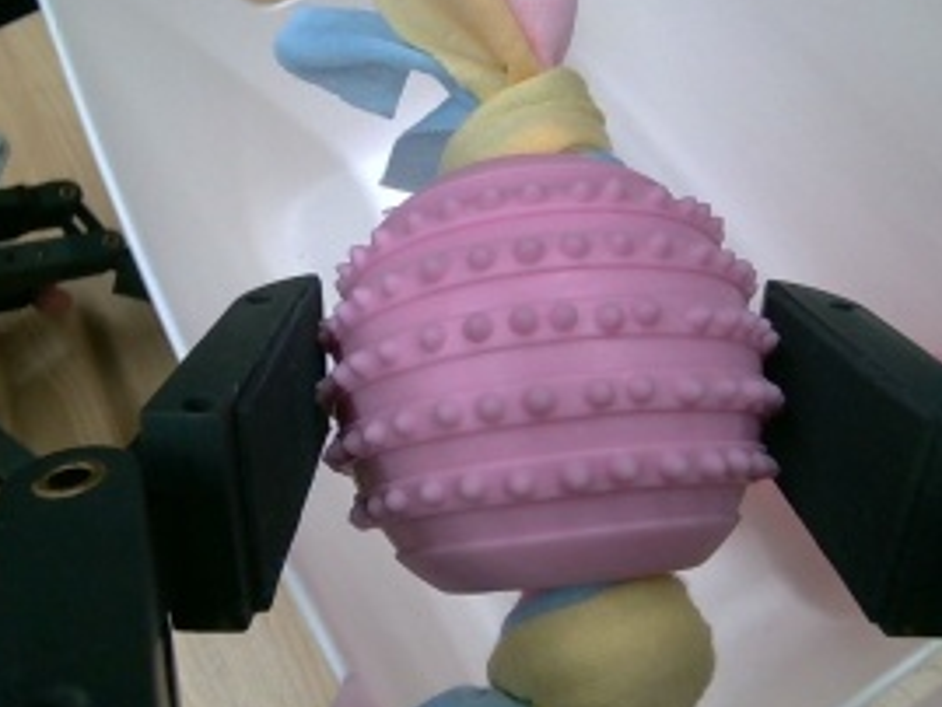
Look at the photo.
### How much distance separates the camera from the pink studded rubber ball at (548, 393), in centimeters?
7.3 cm

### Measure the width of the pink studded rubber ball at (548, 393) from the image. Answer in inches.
2.0 in

